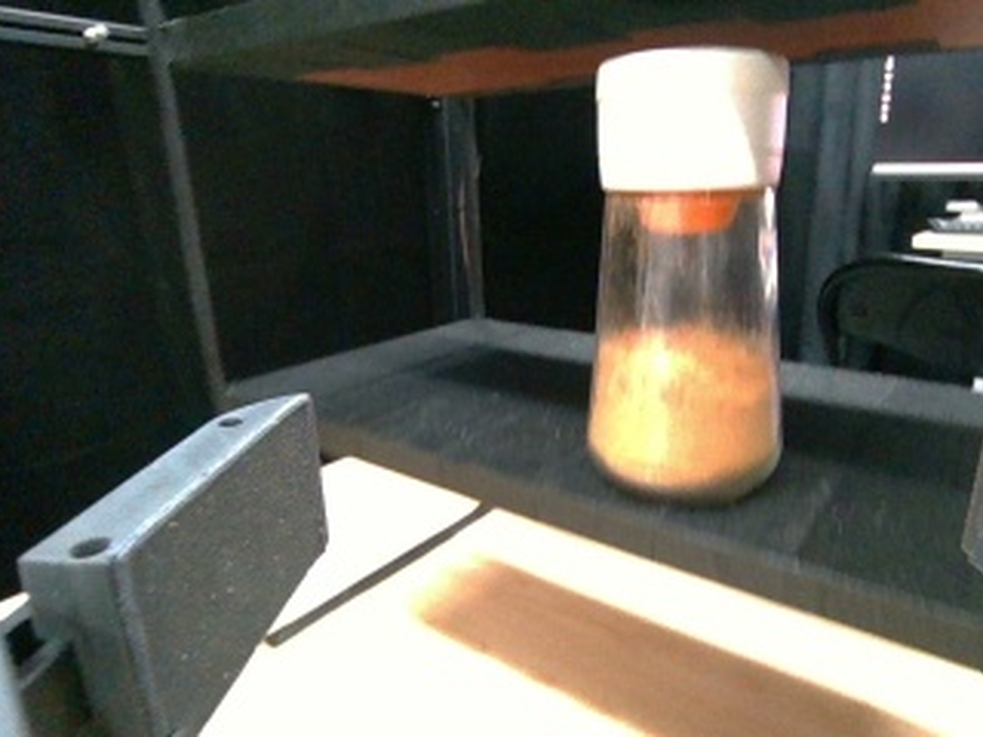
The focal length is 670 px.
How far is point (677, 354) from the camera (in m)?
0.223
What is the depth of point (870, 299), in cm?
86.3
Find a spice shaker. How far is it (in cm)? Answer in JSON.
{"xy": [686, 277], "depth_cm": 21.7}
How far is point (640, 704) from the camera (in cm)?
27.2
